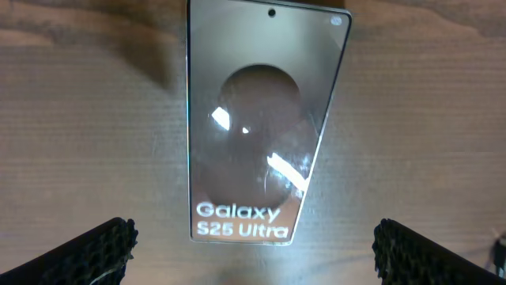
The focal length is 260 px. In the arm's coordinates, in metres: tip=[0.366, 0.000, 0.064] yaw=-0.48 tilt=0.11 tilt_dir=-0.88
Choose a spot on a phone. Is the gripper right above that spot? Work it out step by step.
Phone: at (261, 126)
Where the gripper would land: (243, 148)
Error right in the picture ≈ 0.010 m
Error up in the picture ≈ 0.014 m
Picture right, in the arm's axes = (cos(yaw), sin(yaw)) = (cos(-0.48), sin(-0.48)) = (0.887, -0.462)
Picture up, in the arm's axes = (-sin(yaw), cos(yaw)) = (0.462, 0.887)
Move = error right × picture right + error up × picture up = 0.010 × (0.887, -0.462) + 0.014 × (0.462, 0.887) = (0.015, 0.008) m
New position = tip + move = (0.366, 0.000) + (0.015, 0.008) = (0.381, 0.008) m
Length of the move = √(0.015² + 0.008²) = 0.017 m
Lined up (within 0.02 m)? 0.017 < 0.02, so yes
